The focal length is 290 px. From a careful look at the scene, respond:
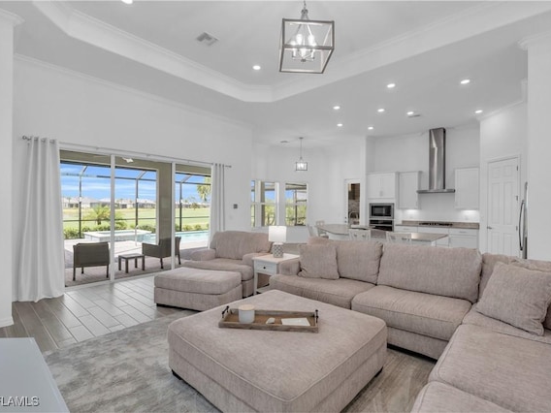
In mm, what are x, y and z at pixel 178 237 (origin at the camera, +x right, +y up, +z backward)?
(-1964, -621, -6036)

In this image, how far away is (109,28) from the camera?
3772 millimetres

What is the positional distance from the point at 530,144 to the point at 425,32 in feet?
6.05

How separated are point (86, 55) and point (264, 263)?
3.63 meters

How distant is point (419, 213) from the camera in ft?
25.8

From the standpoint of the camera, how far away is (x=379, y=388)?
6.80 feet

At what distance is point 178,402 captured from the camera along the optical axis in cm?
195

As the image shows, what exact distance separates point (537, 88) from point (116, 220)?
6.21 metres

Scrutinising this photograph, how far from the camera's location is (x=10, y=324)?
3184 mm

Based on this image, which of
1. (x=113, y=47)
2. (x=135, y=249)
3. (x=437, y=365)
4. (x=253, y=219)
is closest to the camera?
(x=437, y=365)

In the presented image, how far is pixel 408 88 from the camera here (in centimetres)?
483

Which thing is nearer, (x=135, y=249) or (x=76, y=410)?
(x=76, y=410)

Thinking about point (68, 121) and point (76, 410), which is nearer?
point (76, 410)

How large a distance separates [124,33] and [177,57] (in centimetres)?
75

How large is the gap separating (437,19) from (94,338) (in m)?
5.11

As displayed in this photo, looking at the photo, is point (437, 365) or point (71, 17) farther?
point (71, 17)

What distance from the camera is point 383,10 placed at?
3.28m

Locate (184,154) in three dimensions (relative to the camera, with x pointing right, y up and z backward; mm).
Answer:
(-1804, 1035, -5899)

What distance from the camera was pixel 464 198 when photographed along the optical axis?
6.90 metres

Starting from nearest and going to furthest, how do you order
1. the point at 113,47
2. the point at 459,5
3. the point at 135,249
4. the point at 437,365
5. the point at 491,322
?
the point at 437,365, the point at 491,322, the point at 459,5, the point at 113,47, the point at 135,249

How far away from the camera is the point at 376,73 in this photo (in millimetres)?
4251

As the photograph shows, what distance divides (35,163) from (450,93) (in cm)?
657

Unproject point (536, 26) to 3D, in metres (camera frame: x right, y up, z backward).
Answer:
(2.82, 1.94, -3.10)
